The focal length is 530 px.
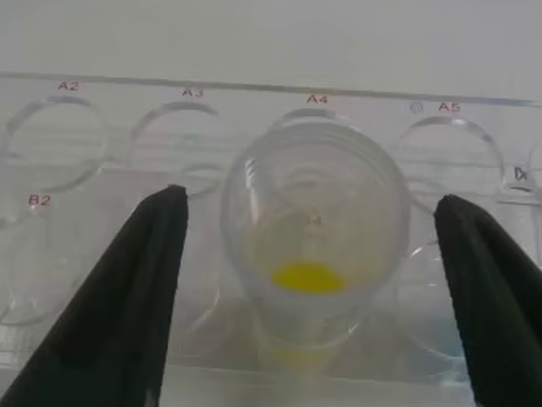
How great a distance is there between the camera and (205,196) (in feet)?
0.69

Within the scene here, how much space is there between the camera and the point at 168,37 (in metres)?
0.25

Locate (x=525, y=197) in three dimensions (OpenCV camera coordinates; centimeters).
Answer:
(10.4, -0.2, 21.4)

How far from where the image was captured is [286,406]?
18.4 cm

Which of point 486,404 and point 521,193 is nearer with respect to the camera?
point 486,404

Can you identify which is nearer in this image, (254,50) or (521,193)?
(521,193)

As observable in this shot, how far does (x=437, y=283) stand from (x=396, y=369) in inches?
1.42

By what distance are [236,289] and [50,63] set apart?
139mm

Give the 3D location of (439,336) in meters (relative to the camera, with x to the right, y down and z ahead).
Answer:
(0.062, 0.049, 0.192)

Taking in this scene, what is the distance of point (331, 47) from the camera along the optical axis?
24.9 centimetres

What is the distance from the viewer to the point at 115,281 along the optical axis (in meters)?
0.09

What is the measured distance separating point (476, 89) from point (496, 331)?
176 millimetres

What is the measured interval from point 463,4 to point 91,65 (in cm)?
18.0

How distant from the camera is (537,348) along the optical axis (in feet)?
0.27

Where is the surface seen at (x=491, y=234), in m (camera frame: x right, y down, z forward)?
(0.044, 0.006, 0.104)

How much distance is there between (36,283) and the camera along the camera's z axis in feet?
0.65

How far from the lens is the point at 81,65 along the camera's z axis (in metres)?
0.24

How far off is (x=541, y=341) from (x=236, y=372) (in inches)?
4.94

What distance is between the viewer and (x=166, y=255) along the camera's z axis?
100mm

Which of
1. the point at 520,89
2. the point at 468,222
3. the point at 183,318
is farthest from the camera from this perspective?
the point at 520,89

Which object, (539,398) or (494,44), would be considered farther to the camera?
(494,44)

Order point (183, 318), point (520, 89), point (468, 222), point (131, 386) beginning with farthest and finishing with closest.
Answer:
point (520, 89) > point (183, 318) > point (468, 222) > point (131, 386)
